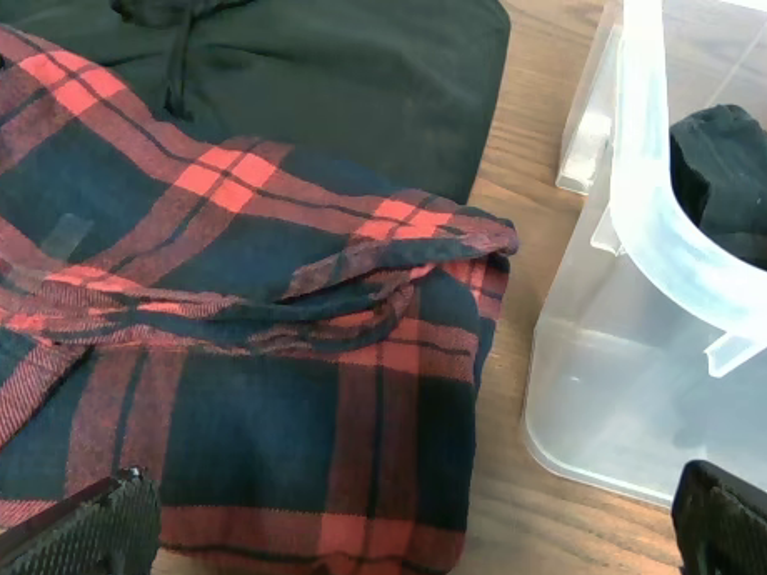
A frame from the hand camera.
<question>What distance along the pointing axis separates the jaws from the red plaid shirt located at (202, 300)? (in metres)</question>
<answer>0.096 m.</answer>
